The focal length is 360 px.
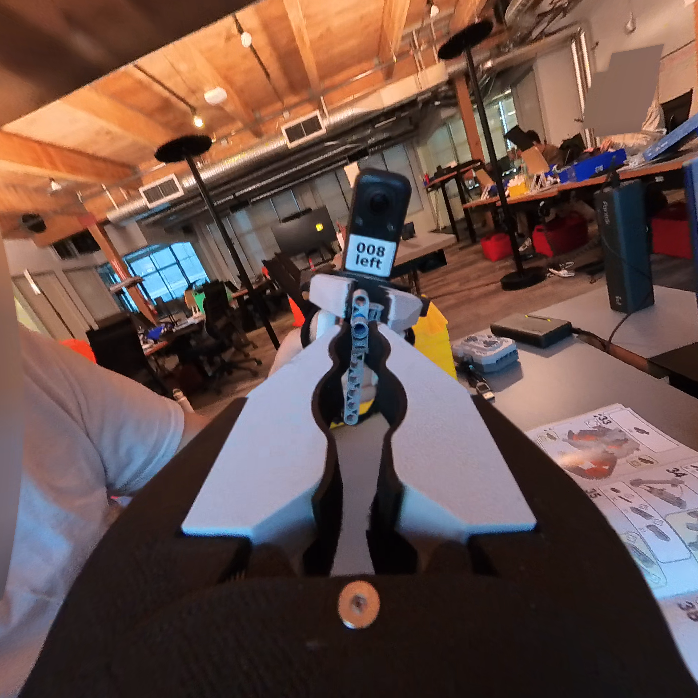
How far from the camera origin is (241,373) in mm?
4022

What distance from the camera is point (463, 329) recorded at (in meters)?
2.701

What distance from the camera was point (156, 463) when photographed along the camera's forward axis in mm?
392

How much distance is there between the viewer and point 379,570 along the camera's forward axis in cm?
28.8

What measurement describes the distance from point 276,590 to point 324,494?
0.021 m

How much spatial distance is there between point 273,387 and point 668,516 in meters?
0.274

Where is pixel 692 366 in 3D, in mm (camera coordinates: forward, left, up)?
(362, -363, -19)

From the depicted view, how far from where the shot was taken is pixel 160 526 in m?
0.065

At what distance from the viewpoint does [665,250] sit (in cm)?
246.4

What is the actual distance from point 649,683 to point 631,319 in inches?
23.31

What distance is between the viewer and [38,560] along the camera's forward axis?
273mm

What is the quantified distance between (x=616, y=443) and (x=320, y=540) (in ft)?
0.926

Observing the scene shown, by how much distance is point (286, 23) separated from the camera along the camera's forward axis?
175.54 inches

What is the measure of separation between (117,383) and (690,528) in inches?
19.40

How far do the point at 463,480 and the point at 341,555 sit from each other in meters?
0.300

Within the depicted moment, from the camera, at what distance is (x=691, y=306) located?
470mm

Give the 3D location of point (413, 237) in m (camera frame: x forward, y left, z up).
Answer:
(2.287, -0.415, 0.704)

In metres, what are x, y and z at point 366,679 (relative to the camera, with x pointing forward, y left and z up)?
(0.042, -0.002, -0.040)
